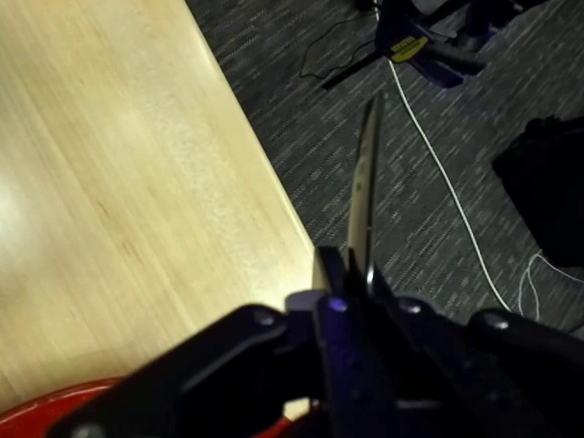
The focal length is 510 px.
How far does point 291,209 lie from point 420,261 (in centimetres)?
151.8

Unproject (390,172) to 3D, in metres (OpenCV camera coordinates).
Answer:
(0.324, -0.152, 1.726)

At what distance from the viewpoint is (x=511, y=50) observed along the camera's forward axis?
214.0 centimetres

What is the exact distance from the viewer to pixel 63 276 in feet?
0.767

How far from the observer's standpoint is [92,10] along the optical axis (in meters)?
0.256

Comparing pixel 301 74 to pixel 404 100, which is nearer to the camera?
pixel 301 74

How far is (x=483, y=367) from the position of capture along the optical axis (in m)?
0.100

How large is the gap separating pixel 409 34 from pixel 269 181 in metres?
0.379

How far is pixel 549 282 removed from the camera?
82.60 inches

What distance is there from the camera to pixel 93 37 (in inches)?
10.04

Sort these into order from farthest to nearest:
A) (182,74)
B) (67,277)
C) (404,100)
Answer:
(404,100)
(182,74)
(67,277)

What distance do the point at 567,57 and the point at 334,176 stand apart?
4.632ft

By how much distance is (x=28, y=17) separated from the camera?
241 millimetres

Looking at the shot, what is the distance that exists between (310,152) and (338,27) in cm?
44.6

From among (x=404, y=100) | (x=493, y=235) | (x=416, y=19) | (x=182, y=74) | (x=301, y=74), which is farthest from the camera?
(x=493, y=235)

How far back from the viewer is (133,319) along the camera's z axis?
0.247m

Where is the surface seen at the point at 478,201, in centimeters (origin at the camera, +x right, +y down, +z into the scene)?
(68.1, -6.3, 193.9)

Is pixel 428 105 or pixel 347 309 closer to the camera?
pixel 347 309

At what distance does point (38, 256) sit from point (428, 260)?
165.0 cm

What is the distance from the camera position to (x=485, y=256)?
192.4 centimetres

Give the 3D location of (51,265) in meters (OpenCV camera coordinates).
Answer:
(-0.113, 0.022, 0.232)

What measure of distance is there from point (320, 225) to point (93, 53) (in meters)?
1.303
